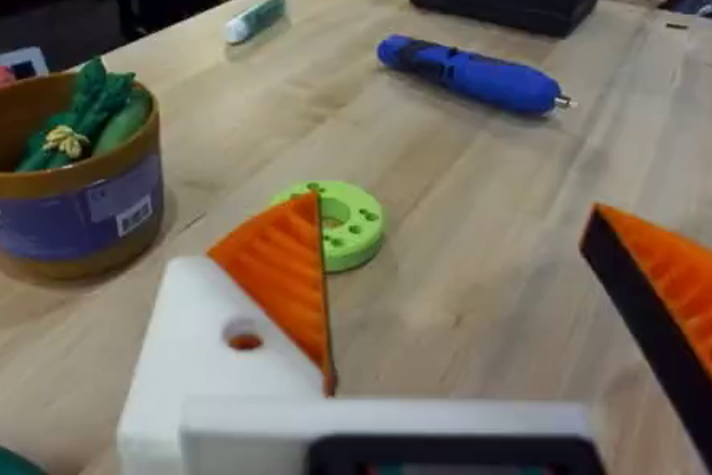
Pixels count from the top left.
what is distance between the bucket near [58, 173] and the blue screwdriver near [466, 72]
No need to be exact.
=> 0.42 m
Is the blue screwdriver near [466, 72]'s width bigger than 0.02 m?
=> Yes
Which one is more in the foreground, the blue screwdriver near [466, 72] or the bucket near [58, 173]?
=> The bucket
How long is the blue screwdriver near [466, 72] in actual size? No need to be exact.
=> 0.21 m
